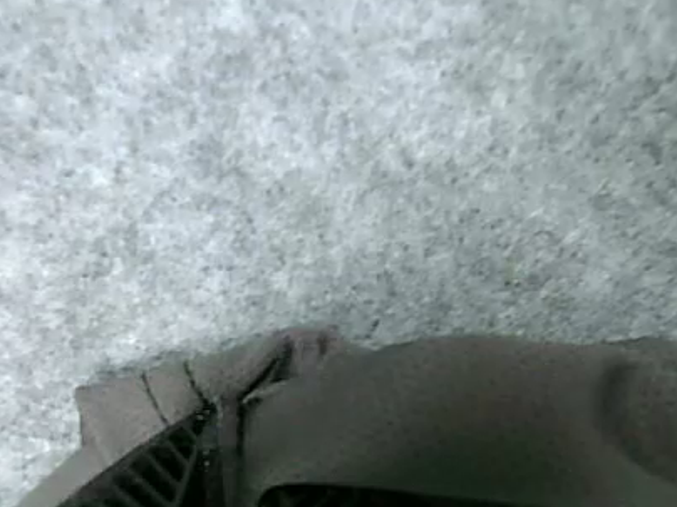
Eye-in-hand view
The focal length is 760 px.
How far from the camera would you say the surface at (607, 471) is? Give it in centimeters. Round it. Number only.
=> 12
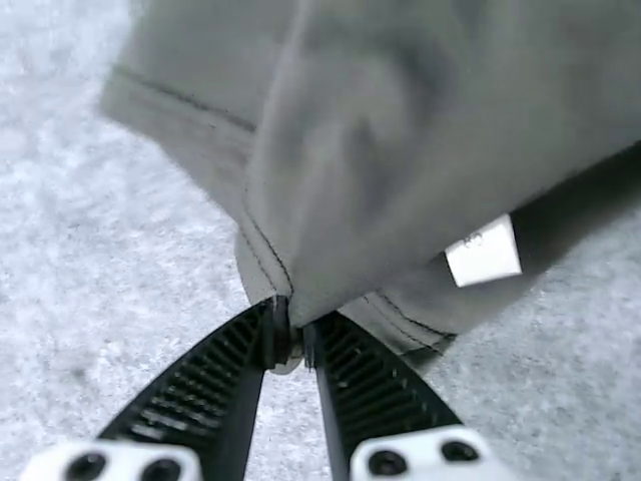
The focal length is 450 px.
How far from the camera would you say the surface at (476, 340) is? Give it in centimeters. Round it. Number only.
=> 16
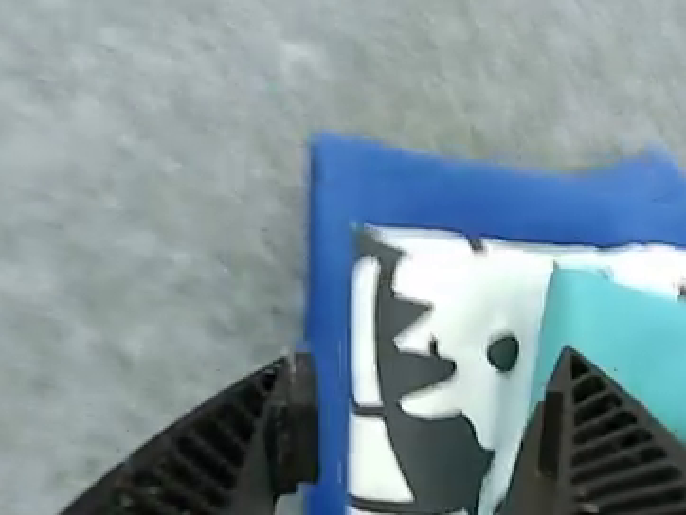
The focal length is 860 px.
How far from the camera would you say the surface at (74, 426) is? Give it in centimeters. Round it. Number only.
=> 22
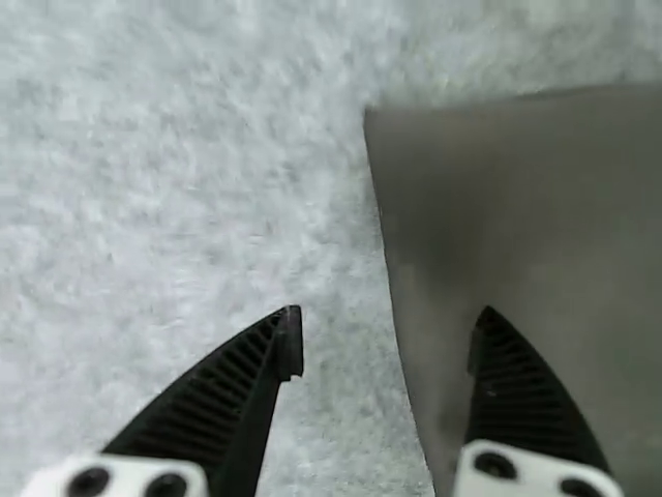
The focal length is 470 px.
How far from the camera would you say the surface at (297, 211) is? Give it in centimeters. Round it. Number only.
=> 15
